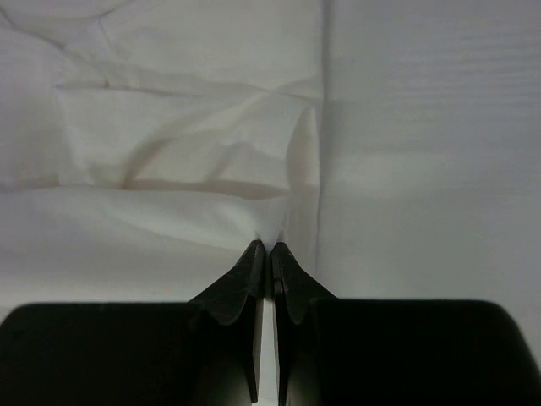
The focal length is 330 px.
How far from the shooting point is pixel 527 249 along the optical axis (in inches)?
6.92

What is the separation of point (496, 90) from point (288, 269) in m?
0.132

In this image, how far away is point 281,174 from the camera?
0.600 ft

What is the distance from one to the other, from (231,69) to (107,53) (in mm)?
73

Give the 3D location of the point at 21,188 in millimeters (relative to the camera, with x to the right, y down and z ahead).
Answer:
(-173, -9, 231)

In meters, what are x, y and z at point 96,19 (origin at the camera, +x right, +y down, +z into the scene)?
(-0.094, -0.100, 0.182)

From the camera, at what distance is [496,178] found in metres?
0.167

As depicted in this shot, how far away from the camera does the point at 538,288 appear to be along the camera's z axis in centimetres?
18.2

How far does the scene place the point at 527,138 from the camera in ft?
0.514

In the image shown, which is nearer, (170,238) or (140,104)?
(140,104)

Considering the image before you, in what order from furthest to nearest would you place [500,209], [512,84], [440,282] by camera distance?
[440,282]
[500,209]
[512,84]

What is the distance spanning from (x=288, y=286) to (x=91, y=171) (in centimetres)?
17.3

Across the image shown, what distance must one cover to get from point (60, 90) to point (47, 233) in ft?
0.329

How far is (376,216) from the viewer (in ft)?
0.620

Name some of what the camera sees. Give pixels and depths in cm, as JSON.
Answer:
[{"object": "shirt", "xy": [170, 143], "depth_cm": 19.6}]

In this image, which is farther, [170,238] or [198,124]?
[170,238]

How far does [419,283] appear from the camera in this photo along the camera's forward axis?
198mm

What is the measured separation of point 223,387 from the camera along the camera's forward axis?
48mm
